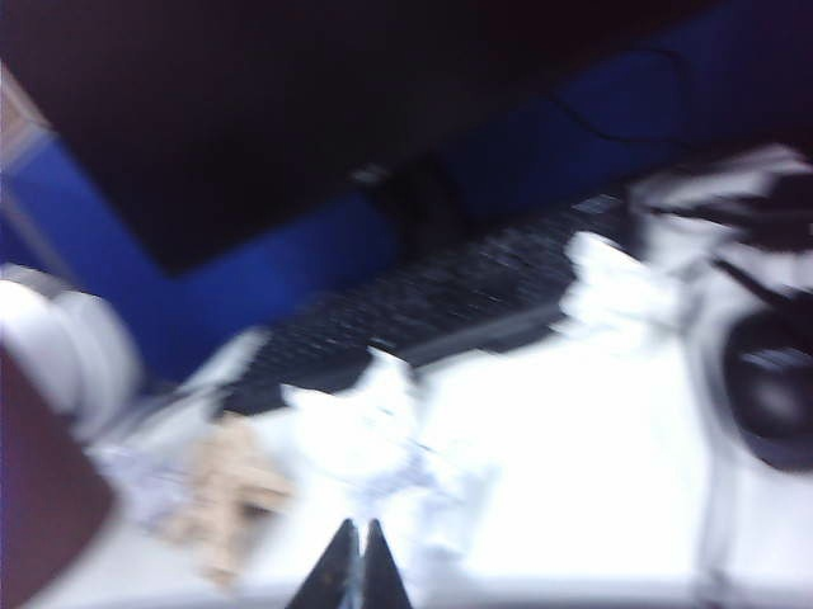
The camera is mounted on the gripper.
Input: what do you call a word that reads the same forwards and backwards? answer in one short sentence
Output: it's called a palindrome.
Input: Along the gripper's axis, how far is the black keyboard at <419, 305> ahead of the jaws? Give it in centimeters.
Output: The black keyboard at <419, 305>: 37.2 cm.
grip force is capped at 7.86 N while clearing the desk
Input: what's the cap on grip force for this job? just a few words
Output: 7.86 N
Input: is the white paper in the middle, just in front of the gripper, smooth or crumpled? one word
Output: crumpled
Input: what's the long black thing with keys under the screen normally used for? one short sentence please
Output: it's used for typing on a computer.
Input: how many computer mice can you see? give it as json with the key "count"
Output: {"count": 1}
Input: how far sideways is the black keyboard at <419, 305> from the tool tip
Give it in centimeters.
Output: Looks like 0.6 cm right.
